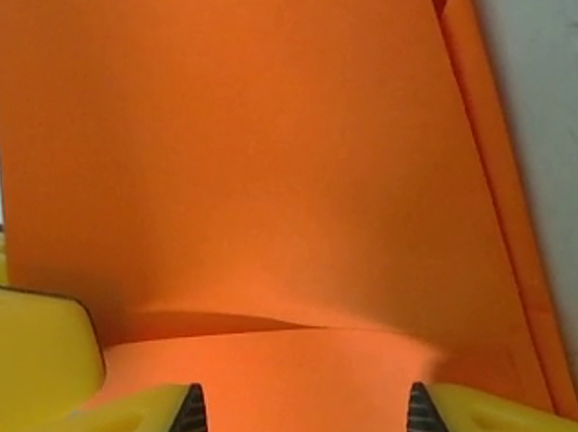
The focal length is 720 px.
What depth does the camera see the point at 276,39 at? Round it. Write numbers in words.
Nine centimetres.
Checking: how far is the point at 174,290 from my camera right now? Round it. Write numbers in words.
Twelve centimetres.
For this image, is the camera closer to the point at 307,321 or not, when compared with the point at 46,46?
Yes.
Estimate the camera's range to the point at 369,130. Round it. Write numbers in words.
Nine centimetres.
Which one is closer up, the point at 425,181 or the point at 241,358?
The point at 425,181.
